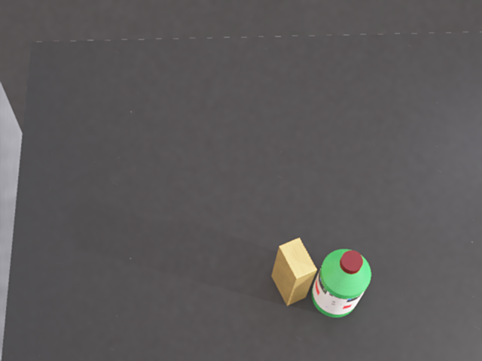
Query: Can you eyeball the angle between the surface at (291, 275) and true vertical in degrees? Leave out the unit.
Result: 1
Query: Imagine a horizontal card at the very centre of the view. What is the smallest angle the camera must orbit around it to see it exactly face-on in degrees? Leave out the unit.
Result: 29
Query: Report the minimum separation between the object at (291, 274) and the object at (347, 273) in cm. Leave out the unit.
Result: 1.0
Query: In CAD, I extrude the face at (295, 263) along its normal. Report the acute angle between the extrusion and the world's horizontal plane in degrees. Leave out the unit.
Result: 90
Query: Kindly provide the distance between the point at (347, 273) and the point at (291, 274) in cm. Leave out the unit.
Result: 7.9
